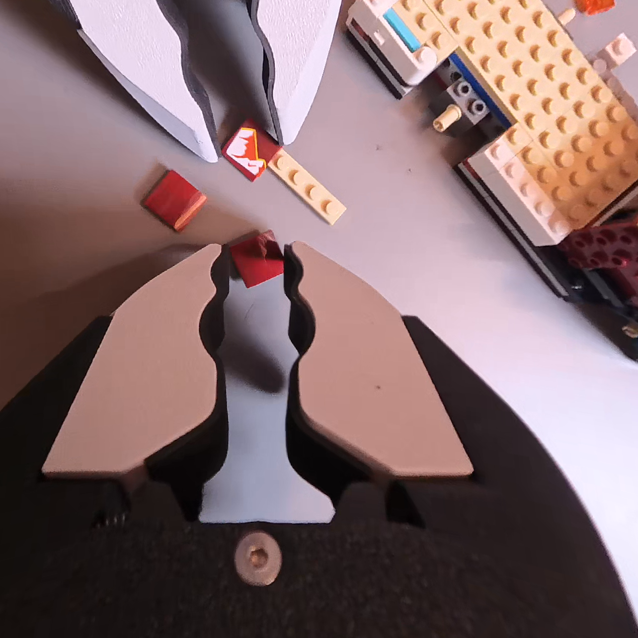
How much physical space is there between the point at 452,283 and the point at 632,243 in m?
0.053

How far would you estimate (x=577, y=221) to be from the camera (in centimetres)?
15.0

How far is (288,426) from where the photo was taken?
80 mm

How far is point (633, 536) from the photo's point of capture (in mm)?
194

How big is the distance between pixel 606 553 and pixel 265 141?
134 mm

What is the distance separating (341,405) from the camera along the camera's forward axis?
77mm

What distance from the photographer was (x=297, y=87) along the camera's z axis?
116mm

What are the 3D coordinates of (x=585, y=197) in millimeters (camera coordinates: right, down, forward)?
(88, -43, 150)

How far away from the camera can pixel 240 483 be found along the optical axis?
0.157 meters

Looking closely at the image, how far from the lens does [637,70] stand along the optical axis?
171 millimetres

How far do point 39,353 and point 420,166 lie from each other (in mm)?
159

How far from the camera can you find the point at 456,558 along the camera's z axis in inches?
2.22

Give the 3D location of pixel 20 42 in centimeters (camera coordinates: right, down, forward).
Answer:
(-10.7, -10.0, 12.0)

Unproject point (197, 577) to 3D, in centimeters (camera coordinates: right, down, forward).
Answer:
(-1.5, 3.0, 5.0)

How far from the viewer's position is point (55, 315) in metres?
0.135
